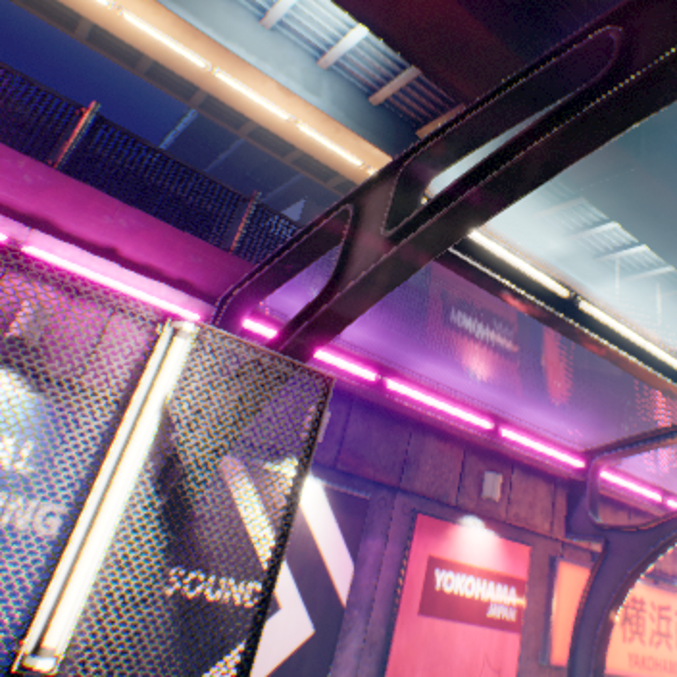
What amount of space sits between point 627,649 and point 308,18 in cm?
1567

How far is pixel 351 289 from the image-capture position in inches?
203

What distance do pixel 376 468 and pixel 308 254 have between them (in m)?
4.36

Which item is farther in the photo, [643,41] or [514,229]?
[514,229]

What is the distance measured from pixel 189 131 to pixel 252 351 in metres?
49.1

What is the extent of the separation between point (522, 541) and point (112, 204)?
8.51 metres

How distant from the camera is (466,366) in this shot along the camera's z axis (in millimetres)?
11191

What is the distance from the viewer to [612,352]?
6.96 meters

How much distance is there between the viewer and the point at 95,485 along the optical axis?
4057 millimetres

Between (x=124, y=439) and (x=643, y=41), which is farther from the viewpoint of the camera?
(x=124, y=439)

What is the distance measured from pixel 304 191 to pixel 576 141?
158ft

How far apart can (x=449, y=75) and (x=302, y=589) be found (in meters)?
10.7

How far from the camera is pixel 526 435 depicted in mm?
10340

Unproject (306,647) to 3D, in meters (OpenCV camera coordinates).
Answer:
(-0.30, 3.85, 8.89)

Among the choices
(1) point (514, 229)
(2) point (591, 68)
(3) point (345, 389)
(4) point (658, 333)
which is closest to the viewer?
(2) point (591, 68)

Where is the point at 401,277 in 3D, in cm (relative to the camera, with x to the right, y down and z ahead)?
(52, -51, 498)

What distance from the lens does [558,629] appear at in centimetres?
1108

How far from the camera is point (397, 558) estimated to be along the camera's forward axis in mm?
9907

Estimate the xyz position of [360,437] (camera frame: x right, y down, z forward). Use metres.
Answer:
(0.40, 1.43, 9.80)

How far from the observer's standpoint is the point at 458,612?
10.2 metres

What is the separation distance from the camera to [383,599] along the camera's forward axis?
9.72 m

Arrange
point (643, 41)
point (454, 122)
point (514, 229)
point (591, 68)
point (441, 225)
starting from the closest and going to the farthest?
point (643, 41) < point (591, 68) < point (441, 225) < point (454, 122) < point (514, 229)

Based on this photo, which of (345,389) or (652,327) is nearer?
(345,389)
